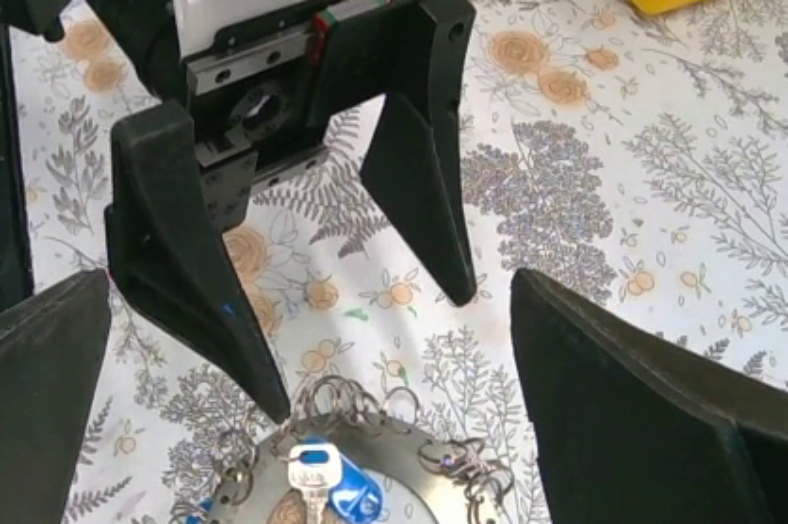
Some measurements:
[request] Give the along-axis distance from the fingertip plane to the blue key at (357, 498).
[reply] Something like 1.2 inches.
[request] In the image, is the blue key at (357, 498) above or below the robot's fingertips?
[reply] In the image, the blue key at (357, 498) is below the robot's fingertips.
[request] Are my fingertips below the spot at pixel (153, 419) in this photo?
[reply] No.
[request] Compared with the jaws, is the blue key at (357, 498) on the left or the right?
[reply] Easy: right.
